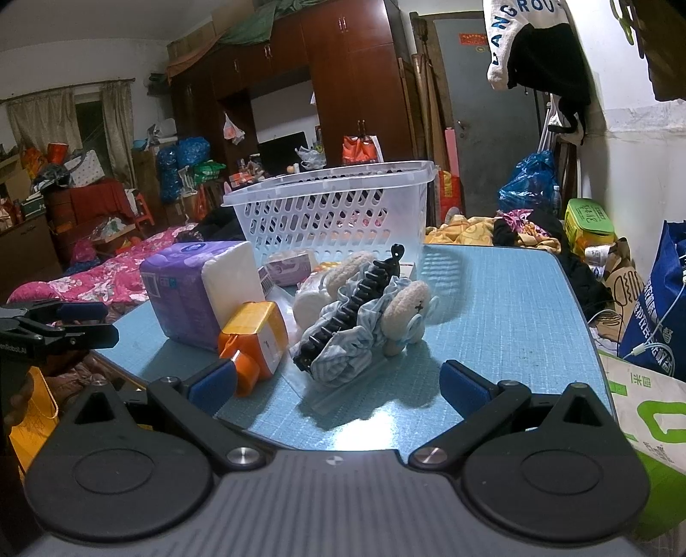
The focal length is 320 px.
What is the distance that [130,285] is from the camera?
123.6 cm

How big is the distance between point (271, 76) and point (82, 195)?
216.8 cm

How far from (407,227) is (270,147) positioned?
3232mm

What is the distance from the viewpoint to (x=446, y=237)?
127.9cm

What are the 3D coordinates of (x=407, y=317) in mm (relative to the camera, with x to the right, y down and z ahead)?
(49, 23, 226)

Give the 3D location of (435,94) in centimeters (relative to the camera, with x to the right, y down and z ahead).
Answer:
(86.4, -171.6, 240.2)

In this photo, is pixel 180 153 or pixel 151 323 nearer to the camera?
pixel 151 323

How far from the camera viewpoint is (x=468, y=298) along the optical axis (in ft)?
1.077

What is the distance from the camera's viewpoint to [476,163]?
246.0 cm

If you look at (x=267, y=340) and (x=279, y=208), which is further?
(x=279, y=208)

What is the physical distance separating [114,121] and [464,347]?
14.054ft

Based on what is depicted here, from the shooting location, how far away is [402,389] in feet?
0.743

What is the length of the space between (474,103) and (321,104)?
1333 mm

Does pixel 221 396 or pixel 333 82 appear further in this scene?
pixel 333 82

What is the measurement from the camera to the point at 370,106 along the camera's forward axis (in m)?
2.333

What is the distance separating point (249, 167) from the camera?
3260 millimetres

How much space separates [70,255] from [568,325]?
11.172 feet

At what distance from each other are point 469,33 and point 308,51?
142.8cm

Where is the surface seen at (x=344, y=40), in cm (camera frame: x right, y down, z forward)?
(4.0, -206.9, 211.2)

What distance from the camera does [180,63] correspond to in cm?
278.6

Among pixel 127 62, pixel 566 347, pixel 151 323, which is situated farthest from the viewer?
pixel 127 62

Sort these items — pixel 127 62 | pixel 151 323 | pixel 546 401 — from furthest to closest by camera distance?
pixel 127 62
pixel 151 323
pixel 546 401

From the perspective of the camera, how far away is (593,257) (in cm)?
86.1
